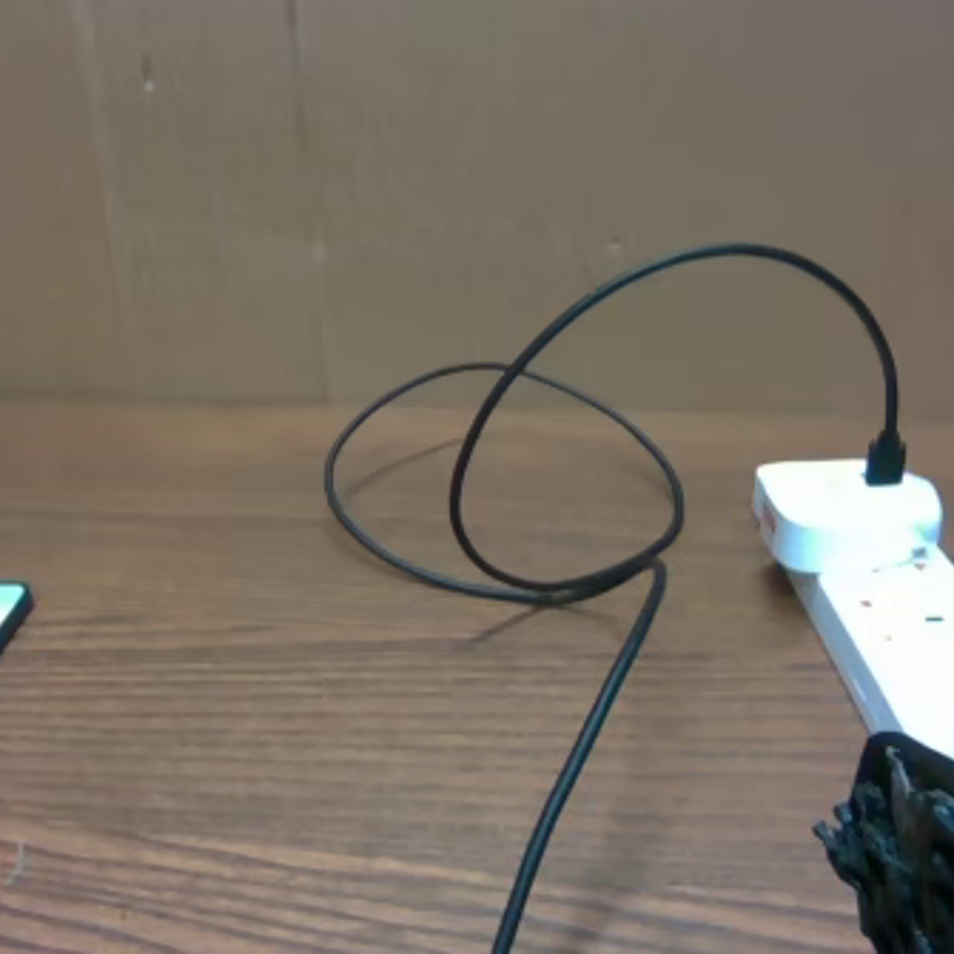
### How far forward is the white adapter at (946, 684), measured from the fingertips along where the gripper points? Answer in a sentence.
For the fingertips to be even with the white adapter at (946, 684), the arm must advance 0.194 m.

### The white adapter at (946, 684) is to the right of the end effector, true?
Yes

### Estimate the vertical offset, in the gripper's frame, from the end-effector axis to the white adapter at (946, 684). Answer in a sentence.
The up/down offset of the white adapter at (946, 684) from the tool axis, in the end effector's frame, is 0.148 m down.

